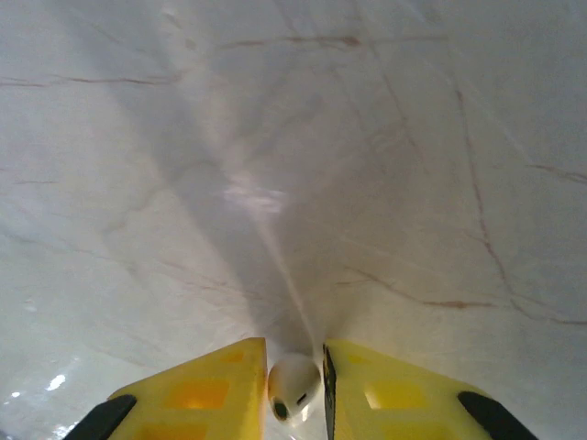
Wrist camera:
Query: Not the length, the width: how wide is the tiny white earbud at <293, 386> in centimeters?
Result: 1.5 cm
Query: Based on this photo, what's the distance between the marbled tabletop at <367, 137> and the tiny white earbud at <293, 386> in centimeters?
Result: 6.0 cm
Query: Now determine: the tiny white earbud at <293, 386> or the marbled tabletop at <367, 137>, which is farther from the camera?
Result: the tiny white earbud
